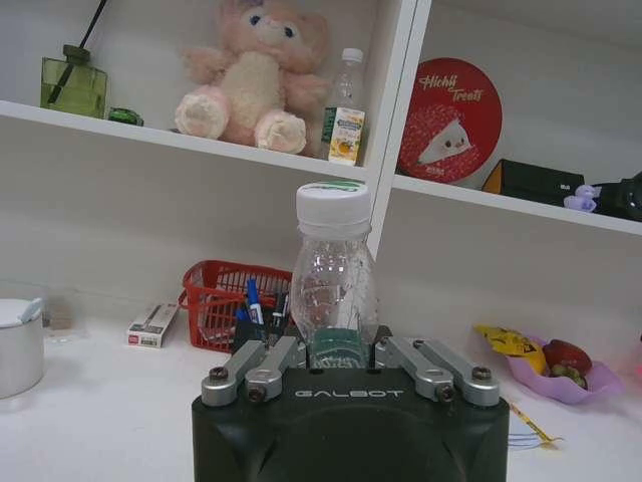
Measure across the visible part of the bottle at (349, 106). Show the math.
Real size ≈ 6.0 cm
Endpoints: (327, 103), (363, 108)
Size in the image = sqrt((363 - 327)^2 + (108 - 103)^2) = 36 px
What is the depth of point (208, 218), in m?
0.786
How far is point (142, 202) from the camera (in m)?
0.772
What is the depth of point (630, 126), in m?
0.790
